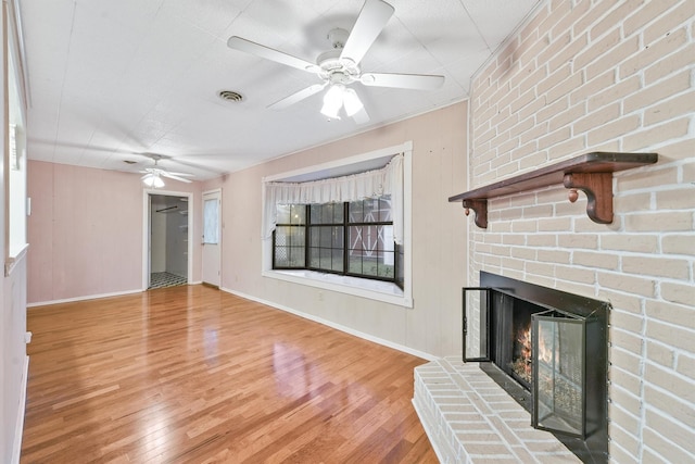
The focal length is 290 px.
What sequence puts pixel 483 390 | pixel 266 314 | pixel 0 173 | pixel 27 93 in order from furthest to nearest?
pixel 266 314 > pixel 27 93 > pixel 483 390 > pixel 0 173

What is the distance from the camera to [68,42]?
1738 millimetres

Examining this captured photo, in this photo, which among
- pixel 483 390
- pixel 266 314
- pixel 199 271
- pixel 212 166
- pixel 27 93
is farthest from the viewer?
pixel 199 271

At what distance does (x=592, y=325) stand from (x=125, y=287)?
674cm

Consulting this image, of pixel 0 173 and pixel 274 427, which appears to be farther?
pixel 274 427

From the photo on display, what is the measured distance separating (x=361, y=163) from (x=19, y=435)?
11.0 feet

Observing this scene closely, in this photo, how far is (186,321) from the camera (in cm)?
384

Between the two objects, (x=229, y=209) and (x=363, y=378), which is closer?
(x=363, y=378)

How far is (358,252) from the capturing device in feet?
13.5

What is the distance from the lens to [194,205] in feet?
20.8

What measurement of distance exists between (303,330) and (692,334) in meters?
3.20

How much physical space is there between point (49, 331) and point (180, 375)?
230 cm

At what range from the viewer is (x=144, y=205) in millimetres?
5605

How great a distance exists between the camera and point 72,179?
16.0 ft

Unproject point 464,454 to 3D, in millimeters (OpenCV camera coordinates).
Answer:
(543, 1035, 1335)

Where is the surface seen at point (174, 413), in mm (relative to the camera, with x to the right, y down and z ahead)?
(-1159, 1213, 1921)

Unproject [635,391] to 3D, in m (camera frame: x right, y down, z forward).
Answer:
(1.04, 0.57, 1.03)

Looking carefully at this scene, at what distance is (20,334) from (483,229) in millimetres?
3348

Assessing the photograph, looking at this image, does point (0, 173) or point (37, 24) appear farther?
point (37, 24)

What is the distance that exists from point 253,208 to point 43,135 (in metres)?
2.61

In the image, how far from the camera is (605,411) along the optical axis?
1145 mm

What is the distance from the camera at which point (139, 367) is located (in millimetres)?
2531

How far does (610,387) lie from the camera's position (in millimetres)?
1129
